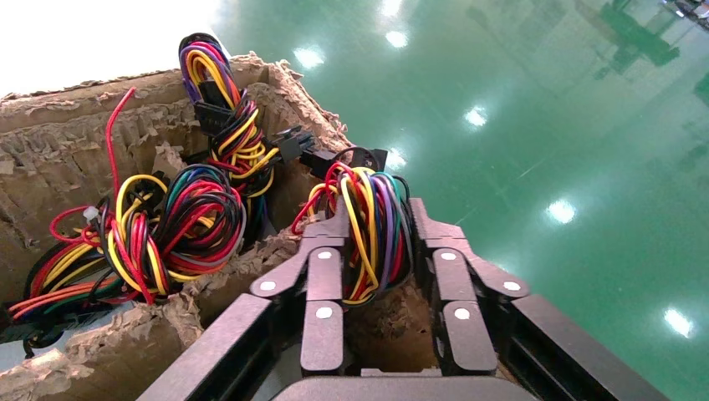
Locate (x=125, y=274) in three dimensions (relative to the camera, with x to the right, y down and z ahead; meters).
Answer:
(-0.091, 0.028, 0.143)

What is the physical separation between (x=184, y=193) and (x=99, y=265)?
0.064 metres

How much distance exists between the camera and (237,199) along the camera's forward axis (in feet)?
0.539

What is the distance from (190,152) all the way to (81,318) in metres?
0.098

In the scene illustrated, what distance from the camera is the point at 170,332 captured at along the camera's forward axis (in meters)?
0.148

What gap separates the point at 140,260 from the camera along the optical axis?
14.5 centimetres

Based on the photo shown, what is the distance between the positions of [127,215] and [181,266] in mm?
31

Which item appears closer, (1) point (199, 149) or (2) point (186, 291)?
(2) point (186, 291)

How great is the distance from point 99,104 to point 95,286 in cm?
8.4

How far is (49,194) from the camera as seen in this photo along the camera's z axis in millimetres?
170

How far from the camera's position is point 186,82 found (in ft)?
0.590

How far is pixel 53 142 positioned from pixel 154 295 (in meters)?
0.083

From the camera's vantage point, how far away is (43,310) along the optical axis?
16.5cm

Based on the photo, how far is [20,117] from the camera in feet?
0.484

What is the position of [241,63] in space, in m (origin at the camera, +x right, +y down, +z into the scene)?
(-0.064, -0.078, 0.200)

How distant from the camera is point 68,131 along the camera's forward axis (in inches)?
6.31

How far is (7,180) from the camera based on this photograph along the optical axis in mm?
156

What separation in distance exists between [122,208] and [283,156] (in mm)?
75

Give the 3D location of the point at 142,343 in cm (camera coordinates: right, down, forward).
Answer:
(-8.6, 5.6, 14.5)
